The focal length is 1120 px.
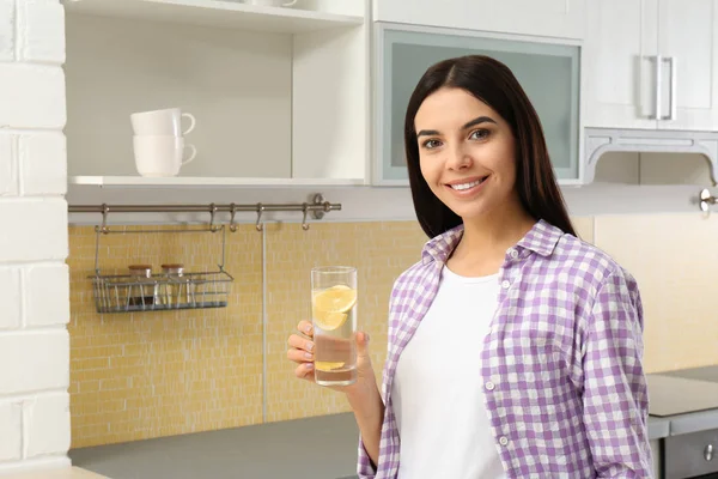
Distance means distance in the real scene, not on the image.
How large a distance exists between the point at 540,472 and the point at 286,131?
1.66m

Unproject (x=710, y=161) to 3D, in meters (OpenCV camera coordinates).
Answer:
(1.08, -0.24, 3.45)

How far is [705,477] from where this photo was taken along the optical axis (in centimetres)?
311

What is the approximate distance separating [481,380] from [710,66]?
2178 mm

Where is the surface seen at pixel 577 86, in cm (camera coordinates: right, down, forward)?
(59, -41, 304)

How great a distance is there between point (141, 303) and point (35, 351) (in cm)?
45

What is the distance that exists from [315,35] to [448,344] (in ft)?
4.74

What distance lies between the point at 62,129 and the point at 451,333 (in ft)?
3.98

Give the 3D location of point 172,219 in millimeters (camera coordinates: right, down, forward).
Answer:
(-468, -50, 2809)

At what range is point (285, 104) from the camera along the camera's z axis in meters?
2.99

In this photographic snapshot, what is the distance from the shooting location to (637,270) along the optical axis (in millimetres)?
3809

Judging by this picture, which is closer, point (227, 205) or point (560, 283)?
point (560, 283)

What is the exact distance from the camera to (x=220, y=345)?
2.92 m

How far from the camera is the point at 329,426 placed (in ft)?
9.73

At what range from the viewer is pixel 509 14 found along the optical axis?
113 inches

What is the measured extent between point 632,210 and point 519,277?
236 centimetres

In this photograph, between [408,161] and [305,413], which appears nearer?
[408,161]

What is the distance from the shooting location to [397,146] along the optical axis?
8.99 ft

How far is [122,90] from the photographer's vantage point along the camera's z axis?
8.95ft

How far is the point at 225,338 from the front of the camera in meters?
2.93

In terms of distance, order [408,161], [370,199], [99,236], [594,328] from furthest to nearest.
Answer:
[370,199]
[99,236]
[408,161]
[594,328]

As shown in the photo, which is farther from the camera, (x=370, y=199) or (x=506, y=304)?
(x=370, y=199)

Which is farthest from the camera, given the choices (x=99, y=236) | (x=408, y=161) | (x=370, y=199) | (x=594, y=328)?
(x=370, y=199)
